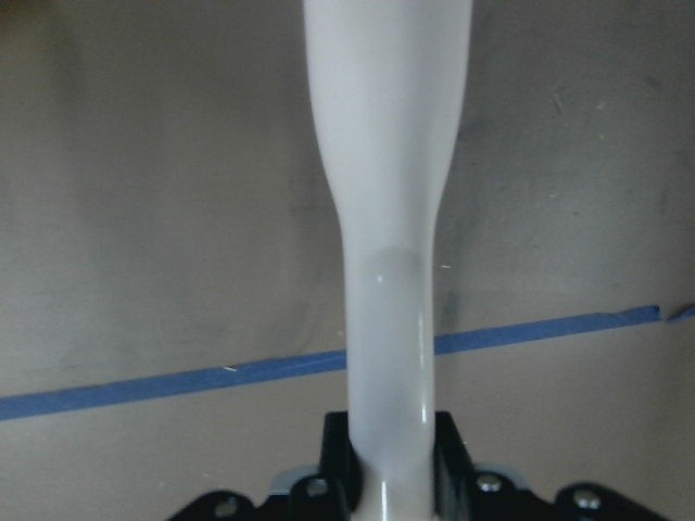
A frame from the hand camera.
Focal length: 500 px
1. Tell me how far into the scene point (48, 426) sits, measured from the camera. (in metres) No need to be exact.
About 0.20 metres from the camera.
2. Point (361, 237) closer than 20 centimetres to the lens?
yes
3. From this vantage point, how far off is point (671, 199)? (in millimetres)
Around 243 millimetres.
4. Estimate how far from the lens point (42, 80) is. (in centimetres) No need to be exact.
16 centimetres, roughly.
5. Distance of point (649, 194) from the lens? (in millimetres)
239 millimetres from the camera.
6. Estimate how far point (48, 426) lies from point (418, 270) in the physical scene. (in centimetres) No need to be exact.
Somewhere around 17 centimetres.
